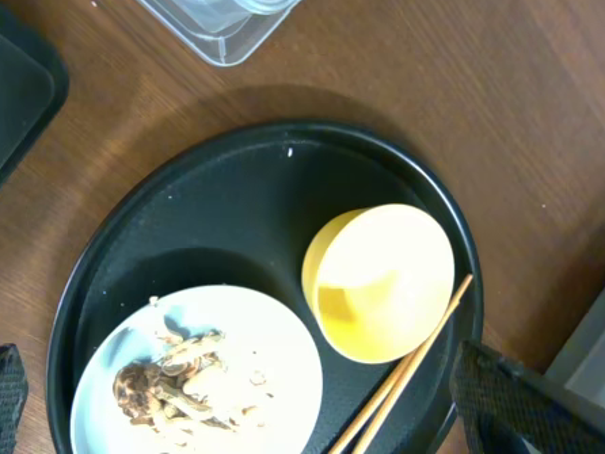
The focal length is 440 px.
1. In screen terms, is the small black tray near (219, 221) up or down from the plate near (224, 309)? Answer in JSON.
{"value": "up"}
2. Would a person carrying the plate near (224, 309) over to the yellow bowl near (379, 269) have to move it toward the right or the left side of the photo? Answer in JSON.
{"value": "right"}
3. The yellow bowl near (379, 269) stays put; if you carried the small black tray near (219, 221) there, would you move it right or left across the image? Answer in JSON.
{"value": "right"}
